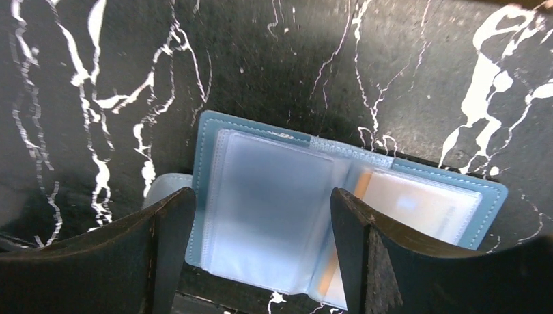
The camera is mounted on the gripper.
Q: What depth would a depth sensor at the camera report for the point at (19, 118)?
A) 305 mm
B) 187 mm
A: B)
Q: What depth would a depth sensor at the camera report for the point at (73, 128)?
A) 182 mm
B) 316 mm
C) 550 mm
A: A)
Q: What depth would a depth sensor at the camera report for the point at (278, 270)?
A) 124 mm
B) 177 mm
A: B)
